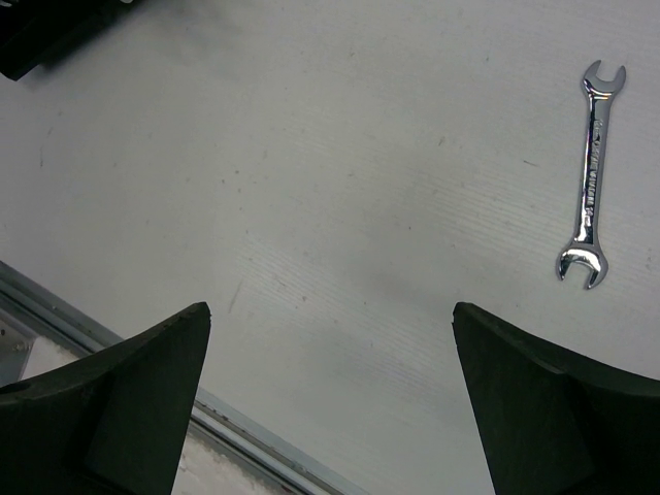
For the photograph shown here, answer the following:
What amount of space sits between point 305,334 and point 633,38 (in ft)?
1.001

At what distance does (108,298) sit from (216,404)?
0.147 meters

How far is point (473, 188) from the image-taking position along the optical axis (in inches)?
11.35

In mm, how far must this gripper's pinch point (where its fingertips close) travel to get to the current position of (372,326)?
166

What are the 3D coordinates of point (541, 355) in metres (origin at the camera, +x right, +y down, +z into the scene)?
(0.047, 0.024, 0.092)

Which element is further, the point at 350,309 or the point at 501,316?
the point at 350,309

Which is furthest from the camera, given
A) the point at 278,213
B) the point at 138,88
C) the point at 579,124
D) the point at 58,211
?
the point at 58,211

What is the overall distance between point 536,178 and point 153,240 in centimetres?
32.1

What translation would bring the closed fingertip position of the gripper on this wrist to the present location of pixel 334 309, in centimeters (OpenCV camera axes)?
(0.2, 2.3, 16.9)

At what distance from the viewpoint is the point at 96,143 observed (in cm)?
39.1

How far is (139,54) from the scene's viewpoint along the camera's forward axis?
37.8cm

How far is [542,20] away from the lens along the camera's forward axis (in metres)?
0.277

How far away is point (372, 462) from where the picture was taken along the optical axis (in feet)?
1.006

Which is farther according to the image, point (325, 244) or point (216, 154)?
point (216, 154)

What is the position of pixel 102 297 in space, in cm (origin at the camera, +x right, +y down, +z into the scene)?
(-22.3, 4.5, 38.6)

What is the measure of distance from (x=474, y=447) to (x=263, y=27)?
36.9cm

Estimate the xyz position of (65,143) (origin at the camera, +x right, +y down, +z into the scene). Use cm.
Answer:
(-27.1, -10.7, 40.3)

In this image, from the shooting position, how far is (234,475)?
33.3 cm

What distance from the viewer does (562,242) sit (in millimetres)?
271

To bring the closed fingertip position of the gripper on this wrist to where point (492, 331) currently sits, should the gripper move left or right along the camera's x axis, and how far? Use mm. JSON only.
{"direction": "right", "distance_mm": 46}

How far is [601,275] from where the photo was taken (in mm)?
262

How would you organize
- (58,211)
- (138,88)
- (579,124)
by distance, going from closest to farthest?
(579,124) → (138,88) → (58,211)

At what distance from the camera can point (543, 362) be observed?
8.8 cm

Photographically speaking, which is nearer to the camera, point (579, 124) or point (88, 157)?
point (579, 124)

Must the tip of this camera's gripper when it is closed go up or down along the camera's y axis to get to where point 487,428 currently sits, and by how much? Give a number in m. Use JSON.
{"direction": "down", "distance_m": 0.028}

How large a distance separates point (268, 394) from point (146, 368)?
25.0 centimetres

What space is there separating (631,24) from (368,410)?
32.1cm
